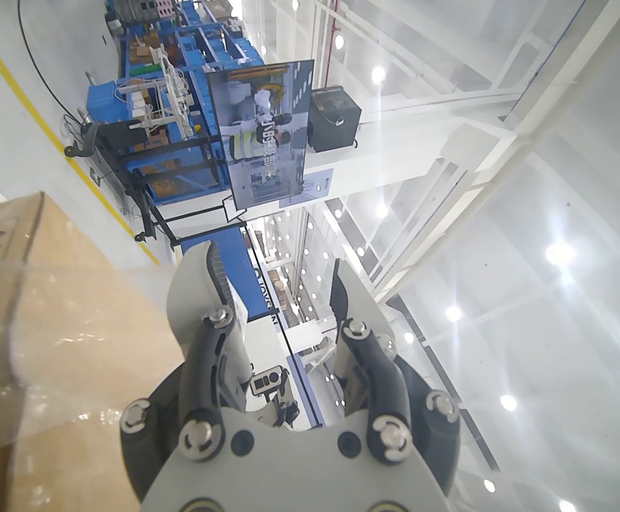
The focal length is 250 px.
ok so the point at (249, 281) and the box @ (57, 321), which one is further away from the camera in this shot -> The point at (249, 281)
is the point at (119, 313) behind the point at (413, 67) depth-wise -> No
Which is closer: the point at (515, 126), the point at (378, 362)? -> The point at (378, 362)
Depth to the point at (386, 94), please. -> Roughly 4.35m
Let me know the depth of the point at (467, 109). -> Roughly 4.04m
